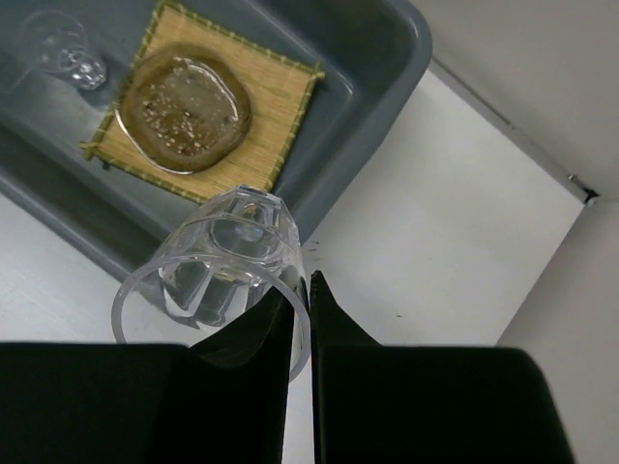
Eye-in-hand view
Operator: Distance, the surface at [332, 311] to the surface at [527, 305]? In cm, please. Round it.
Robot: 54 centimeters
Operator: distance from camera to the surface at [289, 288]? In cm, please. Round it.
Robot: 12 centimeters
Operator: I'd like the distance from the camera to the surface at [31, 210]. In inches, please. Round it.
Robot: 12 inches
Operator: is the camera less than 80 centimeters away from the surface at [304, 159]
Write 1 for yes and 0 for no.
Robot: 1
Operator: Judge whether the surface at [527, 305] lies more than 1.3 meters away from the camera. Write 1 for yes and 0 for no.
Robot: 0
